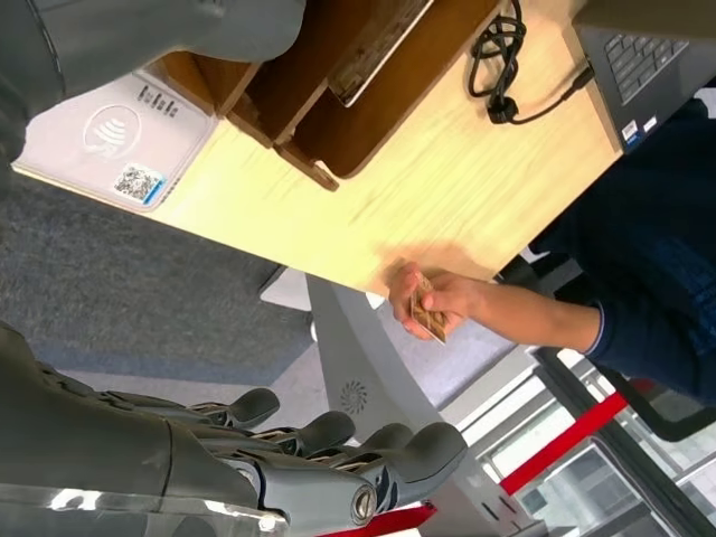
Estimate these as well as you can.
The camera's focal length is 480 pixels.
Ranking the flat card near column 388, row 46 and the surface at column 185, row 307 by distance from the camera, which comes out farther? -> The surface at column 185, row 307 is the farther one.
